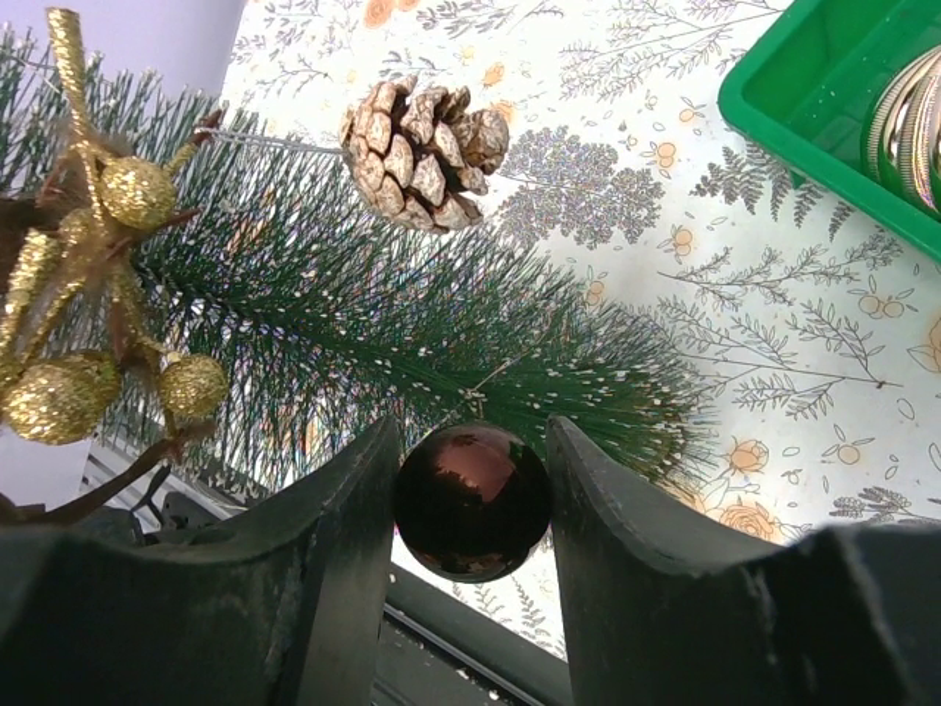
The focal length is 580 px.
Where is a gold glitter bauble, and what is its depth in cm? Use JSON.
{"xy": [138, 191], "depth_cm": 10.3}
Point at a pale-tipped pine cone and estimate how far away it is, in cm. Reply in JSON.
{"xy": [419, 153], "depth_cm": 13.3}
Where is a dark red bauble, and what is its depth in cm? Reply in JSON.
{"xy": [472, 500], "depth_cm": 11.7}
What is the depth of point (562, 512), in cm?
8.4
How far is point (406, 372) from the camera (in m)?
0.196
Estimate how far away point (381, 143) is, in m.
0.130
